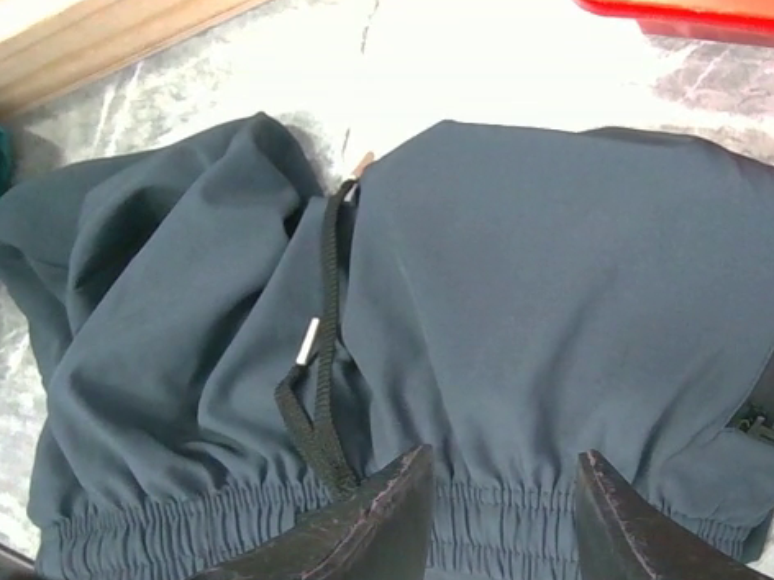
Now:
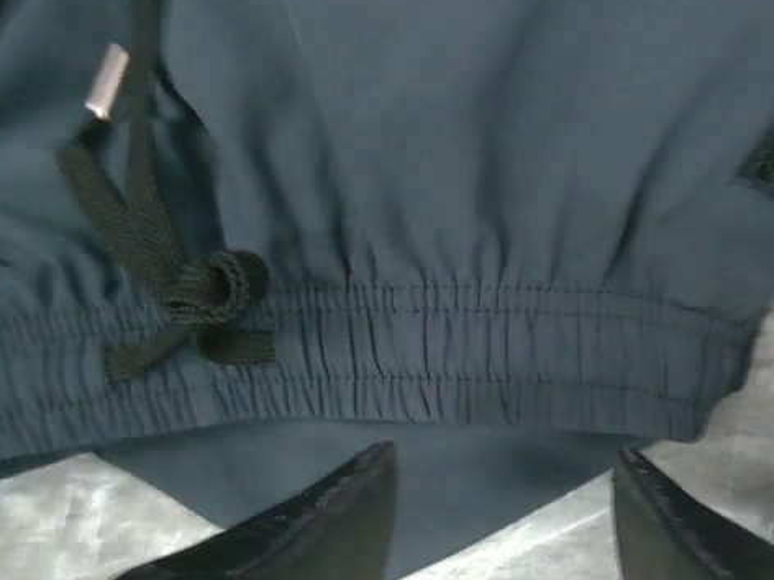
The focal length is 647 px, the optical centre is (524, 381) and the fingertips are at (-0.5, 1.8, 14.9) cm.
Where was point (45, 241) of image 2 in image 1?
[264, 444]
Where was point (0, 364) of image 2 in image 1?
[234, 517]
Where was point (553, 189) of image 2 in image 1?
[589, 436]
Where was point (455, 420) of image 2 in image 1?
out of view
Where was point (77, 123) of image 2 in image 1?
[288, 370]
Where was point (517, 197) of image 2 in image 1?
[564, 438]
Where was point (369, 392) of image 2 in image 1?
[464, 555]
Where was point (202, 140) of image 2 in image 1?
[362, 385]
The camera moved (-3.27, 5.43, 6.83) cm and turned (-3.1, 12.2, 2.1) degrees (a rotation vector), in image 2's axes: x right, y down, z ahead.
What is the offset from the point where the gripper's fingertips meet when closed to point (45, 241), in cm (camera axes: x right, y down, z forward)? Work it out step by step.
Same point in image 1: (264, 444)
Lens distortion: small
With the camera's turn undone = (264, 444) rotated by (3.1, -12.2, -2.1) degrees = (90, 427)
Parallax in y = 427 - 241 = 186 px
Pixels from centre = 427 - 381 = 46 px
Depth = (focal length * move down - pixels from centre * move ahead) / parallax = (647 * 5.43 - 46 * 6.83) / 186 = (3513.21 - 314.18) / 186 = 3199.03 / 186 = 17.2 cm
Right of the camera ~ -12.9 cm
Down from the camera ~ -3.8 cm
Offset = (right, down, depth) - fingertips = (-12.9, -3.8, 17.2) - (-0.5, 1.8, 14.9) = (-12.4, -5.6, 2.3) cm
Between the fingers? no
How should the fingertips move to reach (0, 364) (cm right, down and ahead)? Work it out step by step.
Same point in image 1: (234, 517)
Lens distortion: small
With the camera's turn undone = (234, 517) rotated by (3.1, -12.2, -2.1) degrees = (58, 510)
Parallax in y = 510 - 364 = 146 px
Pixels from centre = 510 - 381 = 129 px
Depth = (focal length * move down - pixels from centre * move ahead) / parallax = (647 * 5.43 - 129 * 6.83) / 146 = (3513.21 - 881.07) / 146 = 2632.14 / 146 = 18.0 cm
Right of the camera ~ -14.8 cm
Down from the camera ~ -0.5 cm
Offset = (right, down, depth) - fingertips = (-14.8, -0.5, 18.0) - (-0.5, 1.8, 14.9) = (-14.3, -2.3, 3.1) cm
Between the fingers? no
